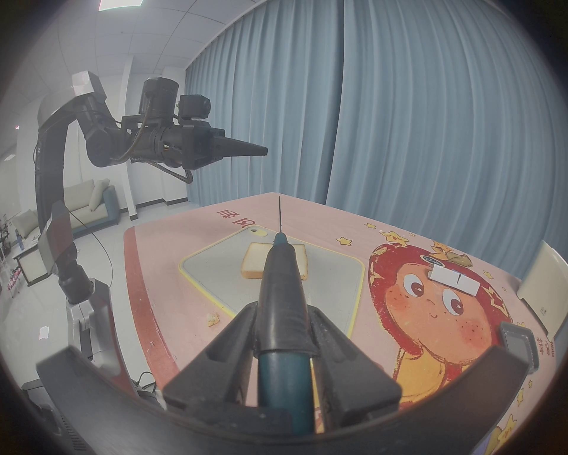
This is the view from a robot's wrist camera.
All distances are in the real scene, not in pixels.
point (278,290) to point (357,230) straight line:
375 millimetres
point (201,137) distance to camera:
158 millimetres
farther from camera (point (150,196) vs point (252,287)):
point (150,196)
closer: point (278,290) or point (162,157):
point (278,290)
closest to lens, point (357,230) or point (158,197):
point (357,230)
